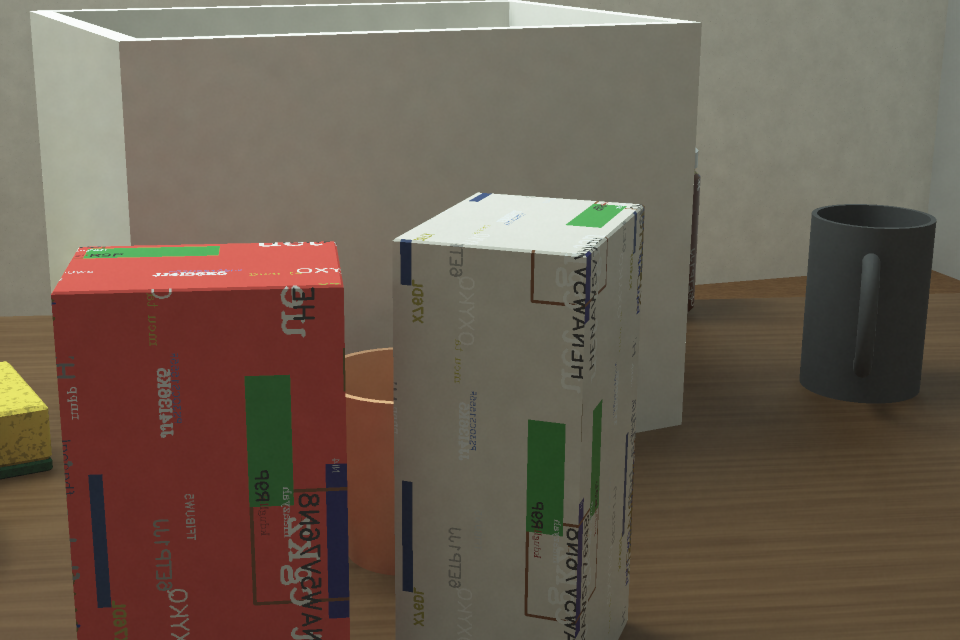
**Question:** Which is closer: the mug at (866, 302), the box at (516, 418)?
**Answer:** The box

**Question:** Looking at this photo, would you say the point at (282, 187) is nearer to the camera than the point at (905, 220)?
**Answer:** Yep

**Question:** How far is the point at (736, 307) from where the picture was taken? Report lengths in centimetres.
**Answer:** 103.3 centimetres

**Question:** distance camera the point at (152, 585)
Report lengths in centimetres.
**Answer:** 47.2 centimetres

**Question:** Give me the range from the camera to the point at (557, 387). Report lengths in centimetres.
**Answer:** 46.3 centimetres

**Question:** Give me the range from the camera to the point at (858, 48). Report lengths in centimetres.
**Answer:** 379.7 centimetres

**Question:** How far from the camera would you say the point at (717, 355) is? Report lengths in centimetres.
**Answer:** 92.0 centimetres

**Question:** What's the as-the-crow-flies distance from the box at (516, 418) to the mug at (866, 302)? Report lengths in centimetres.
**Answer:** 37.3 centimetres

